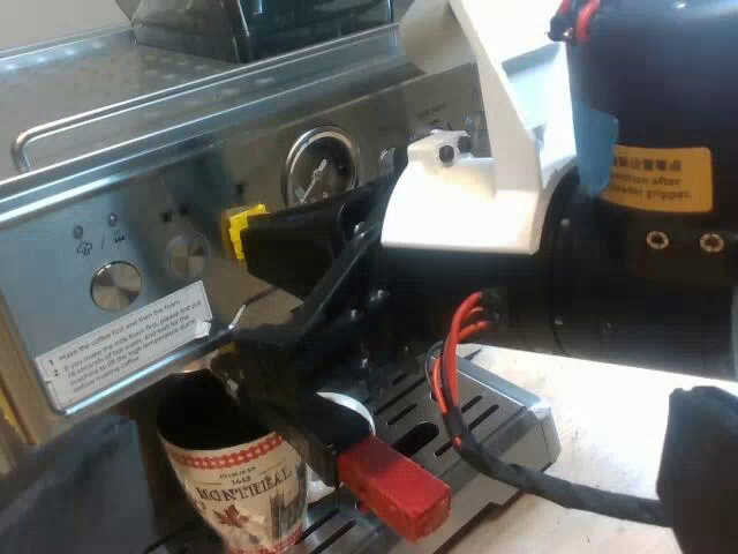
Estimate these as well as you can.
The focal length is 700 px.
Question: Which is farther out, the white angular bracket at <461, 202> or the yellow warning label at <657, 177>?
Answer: The white angular bracket.

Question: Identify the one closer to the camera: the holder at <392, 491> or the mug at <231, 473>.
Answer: The holder.

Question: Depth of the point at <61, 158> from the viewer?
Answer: 23.8 centimetres.

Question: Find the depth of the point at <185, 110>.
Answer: 26.7 centimetres.

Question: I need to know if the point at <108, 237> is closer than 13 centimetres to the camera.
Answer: No.

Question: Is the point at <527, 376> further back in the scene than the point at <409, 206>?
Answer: Yes.

